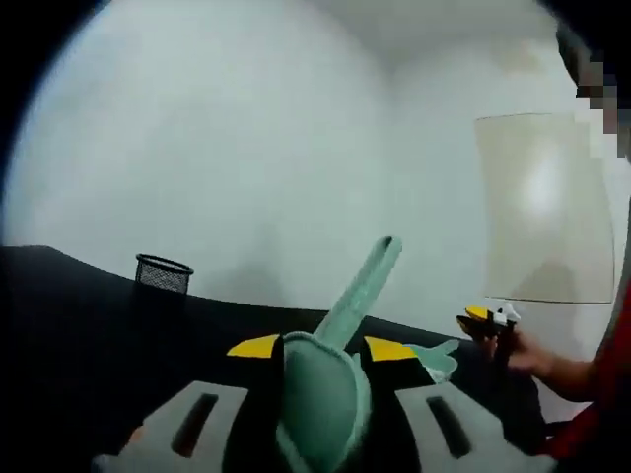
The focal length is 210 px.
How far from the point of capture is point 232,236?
531mm

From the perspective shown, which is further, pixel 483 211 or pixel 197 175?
pixel 483 211

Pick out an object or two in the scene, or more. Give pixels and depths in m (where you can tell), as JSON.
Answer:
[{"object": "black tabletop", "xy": [90, 325]}, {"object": "wall", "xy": [217, 158], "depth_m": 0.484}, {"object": "broom", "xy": [330, 365], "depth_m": 0.081}, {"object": "dustpan", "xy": [435, 358], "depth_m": 0.270}]

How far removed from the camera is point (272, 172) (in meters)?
0.601

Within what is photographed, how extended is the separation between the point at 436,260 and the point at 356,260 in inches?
13.22

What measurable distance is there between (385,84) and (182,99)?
124.9 centimetres

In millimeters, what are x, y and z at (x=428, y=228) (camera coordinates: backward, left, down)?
(-740, -417, -57)

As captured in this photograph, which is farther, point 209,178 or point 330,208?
point 330,208

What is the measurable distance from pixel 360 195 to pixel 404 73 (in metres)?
1.023

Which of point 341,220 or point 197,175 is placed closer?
point 197,175

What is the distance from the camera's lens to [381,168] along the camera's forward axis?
0.975m

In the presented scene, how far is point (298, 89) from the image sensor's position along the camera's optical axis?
2.078 ft

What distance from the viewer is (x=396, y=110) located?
97.6 cm

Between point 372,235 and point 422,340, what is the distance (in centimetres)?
55.7

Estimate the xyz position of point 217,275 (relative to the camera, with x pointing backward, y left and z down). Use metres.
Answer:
(-0.505, 0.281, 0.088)

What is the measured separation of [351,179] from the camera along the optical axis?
835 mm

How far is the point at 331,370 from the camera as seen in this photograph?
0.260 feet

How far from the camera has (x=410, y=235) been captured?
795 mm
